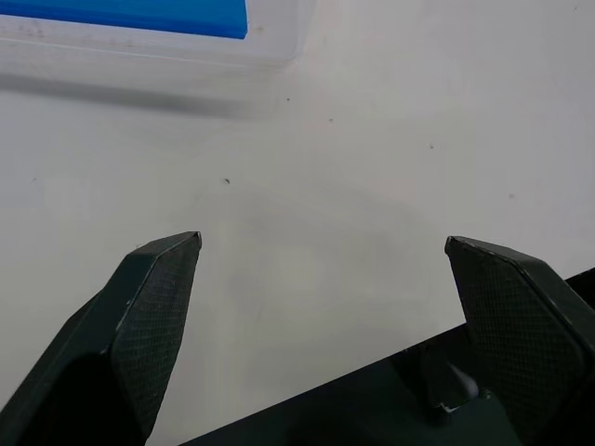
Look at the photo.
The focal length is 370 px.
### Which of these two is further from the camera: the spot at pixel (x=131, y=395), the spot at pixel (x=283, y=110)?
From the camera's viewpoint, the farther of the spot at pixel (x=131, y=395) and the spot at pixel (x=283, y=110) is the spot at pixel (x=283, y=110).

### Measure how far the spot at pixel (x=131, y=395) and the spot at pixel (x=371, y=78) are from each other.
The spot at pixel (x=371, y=78) lies at a distance from the spot at pixel (x=131, y=395) of about 15.2 cm.

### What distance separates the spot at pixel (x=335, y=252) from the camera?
Measured from the camera, the spot at pixel (x=335, y=252) is 13.4 cm away.

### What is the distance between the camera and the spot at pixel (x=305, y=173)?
The distance from the camera to the spot at pixel (x=305, y=173) comes out to 14.9 cm.

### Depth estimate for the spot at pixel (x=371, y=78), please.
The distance from the camera to the spot at pixel (x=371, y=78) is 16.3 cm.

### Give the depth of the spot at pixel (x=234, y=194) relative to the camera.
The camera is separated from the spot at pixel (x=234, y=194) by 14.8 cm.

